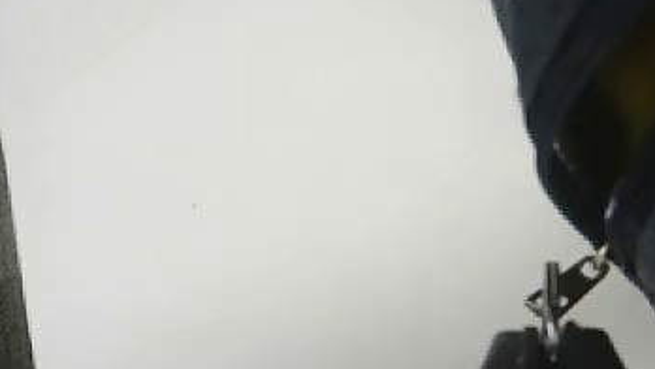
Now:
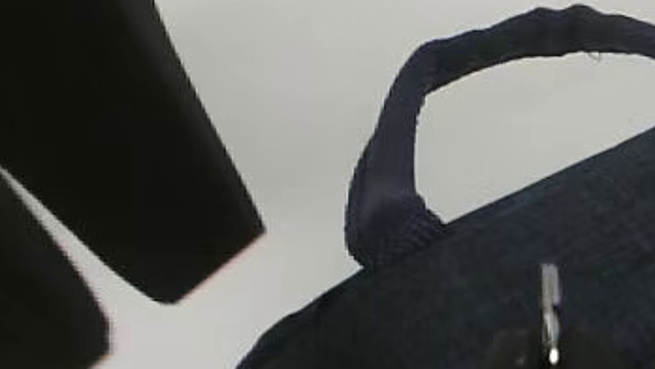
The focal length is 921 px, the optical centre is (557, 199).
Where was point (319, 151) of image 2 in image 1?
out of view
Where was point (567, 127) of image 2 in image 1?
out of view
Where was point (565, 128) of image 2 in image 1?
out of view
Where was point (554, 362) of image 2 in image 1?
on the gripper
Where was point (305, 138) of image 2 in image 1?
out of view
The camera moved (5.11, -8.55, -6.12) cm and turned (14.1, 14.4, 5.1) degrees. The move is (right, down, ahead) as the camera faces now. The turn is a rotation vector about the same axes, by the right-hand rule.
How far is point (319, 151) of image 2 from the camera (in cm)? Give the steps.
Same point in image 1: out of view, so can't triangulate
Estimated depth ~ 47.6 cm
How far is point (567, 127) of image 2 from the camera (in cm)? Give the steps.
Same point in image 1: out of view, so can't triangulate
Estimated depth ~ 49.5 cm
